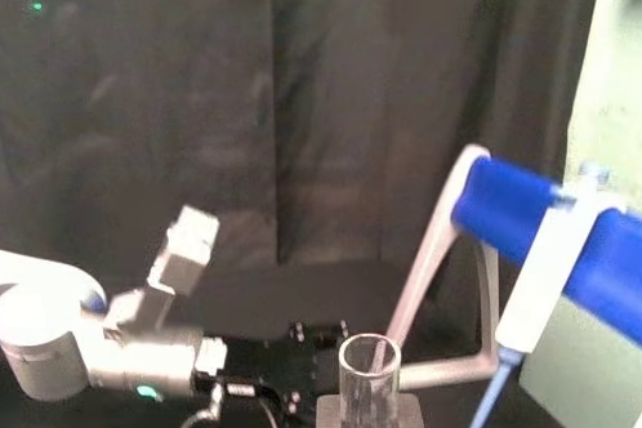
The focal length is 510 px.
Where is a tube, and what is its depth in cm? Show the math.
Location: (369, 356)
Endpoints: (342, 424), (397, 424)
Size in pixels = 397 − 342 = 55 px
Physical size ≈ 1.5 cm
Depth = focal length × physical size / size in pixels = 510 × 1.5 / 55 = 13.9 cm
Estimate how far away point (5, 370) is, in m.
0.558
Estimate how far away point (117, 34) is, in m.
0.662
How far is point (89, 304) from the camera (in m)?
0.415
